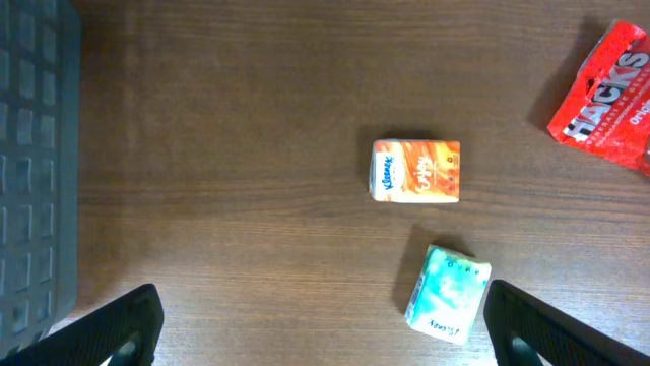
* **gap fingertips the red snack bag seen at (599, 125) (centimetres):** 33
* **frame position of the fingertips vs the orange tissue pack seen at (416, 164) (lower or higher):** lower
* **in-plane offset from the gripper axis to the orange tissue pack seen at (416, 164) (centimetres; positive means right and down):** 8, 4
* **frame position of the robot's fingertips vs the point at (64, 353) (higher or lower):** higher
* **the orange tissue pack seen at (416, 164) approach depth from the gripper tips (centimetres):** 20
